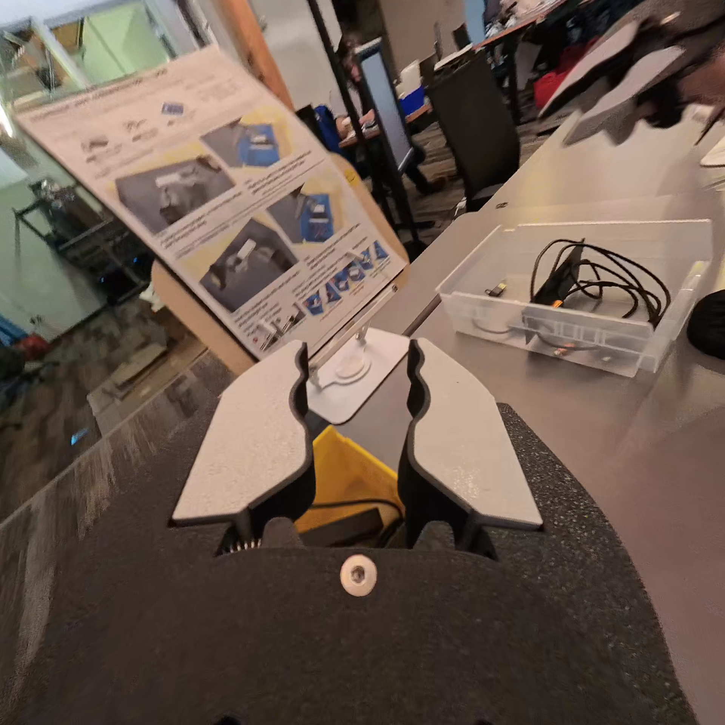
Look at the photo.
The actual distance between the instruction board at [235, 188] and pixel [267, 84] is close to 284.4 cm.
Pixel [19, 391] and the instruction board at [235, 188] differ in depth, and the closer of them is the instruction board at [235, 188].
Subtracting the depth of pixel [174, 42] from that of pixel [88, 19] gives 57.3 cm.
